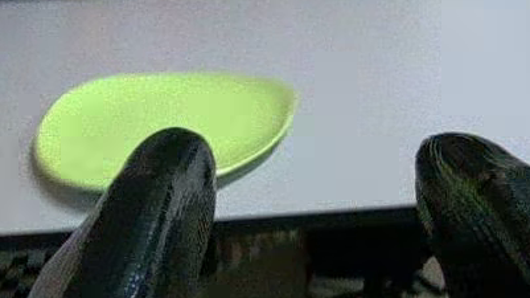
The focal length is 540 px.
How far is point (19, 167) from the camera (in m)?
0.401
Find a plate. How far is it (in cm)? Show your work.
Pixel: (97, 122)
Edges: (34, 141), (294, 112)
Span in the image = √((294 − 34)² + (141 − 112)²) = 262 px
Real span ≈ 20.3 cm
Distance = focal length × real span ÷ span in the image = 540 × 20.3 ÷ 262 = 41.8 cm
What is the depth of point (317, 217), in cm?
33.4
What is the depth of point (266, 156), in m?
0.396
